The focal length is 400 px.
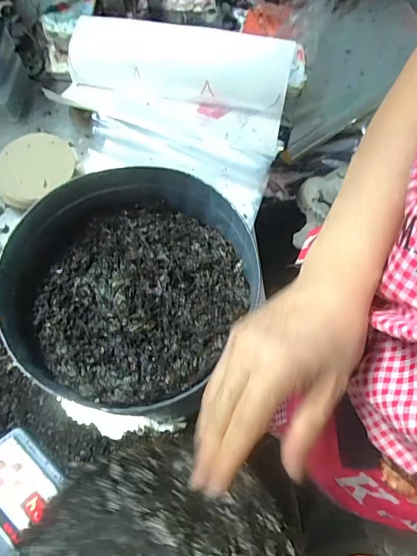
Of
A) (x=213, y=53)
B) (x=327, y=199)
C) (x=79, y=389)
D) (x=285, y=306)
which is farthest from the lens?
(x=327, y=199)

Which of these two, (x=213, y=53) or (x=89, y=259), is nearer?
(x=89, y=259)

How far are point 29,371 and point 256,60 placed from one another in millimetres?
855

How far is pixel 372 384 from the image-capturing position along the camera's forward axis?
0.27 metres

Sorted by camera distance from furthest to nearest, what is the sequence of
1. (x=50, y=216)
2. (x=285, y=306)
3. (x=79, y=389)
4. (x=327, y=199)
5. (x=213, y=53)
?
1. (x=327, y=199)
2. (x=213, y=53)
3. (x=50, y=216)
4. (x=79, y=389)
5. (x=285, y=306)

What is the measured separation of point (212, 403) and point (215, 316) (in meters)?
0.14

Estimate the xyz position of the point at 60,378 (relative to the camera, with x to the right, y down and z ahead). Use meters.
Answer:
(-0.128, 0.090, 0.341)

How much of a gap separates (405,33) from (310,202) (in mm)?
635

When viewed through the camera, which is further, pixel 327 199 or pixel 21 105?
pixel 327 199

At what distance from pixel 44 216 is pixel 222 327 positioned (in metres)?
0.19

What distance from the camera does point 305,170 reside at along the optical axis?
1.25 m

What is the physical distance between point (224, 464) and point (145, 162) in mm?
791

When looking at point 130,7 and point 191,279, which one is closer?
point 191,279

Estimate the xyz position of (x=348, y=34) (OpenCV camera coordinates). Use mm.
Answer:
(400, -676, 1211)

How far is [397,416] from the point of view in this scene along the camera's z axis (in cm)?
24.3

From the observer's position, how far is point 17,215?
0.86m

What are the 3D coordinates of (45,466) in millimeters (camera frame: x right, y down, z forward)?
(-271, 317, 631)

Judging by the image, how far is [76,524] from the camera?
0.29 metres

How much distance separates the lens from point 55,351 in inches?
13.81

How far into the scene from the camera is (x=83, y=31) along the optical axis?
96.2 cm

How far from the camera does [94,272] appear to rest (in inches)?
15.52

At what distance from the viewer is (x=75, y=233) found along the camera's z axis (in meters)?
0.41

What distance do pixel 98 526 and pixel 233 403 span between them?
17.3 centimetres
